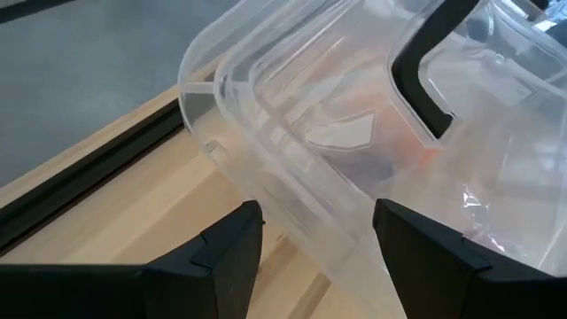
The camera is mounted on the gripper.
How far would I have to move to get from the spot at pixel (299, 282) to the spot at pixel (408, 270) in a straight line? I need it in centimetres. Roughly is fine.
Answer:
19 centimetres
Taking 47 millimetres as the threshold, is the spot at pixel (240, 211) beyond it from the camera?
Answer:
Yes
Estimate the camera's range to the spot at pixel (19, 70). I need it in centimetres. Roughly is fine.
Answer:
103 centimetres
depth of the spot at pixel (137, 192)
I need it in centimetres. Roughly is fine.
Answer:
24 centimetres
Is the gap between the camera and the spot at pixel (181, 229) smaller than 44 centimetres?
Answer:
Yes
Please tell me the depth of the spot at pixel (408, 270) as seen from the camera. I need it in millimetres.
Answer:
80 millimetres
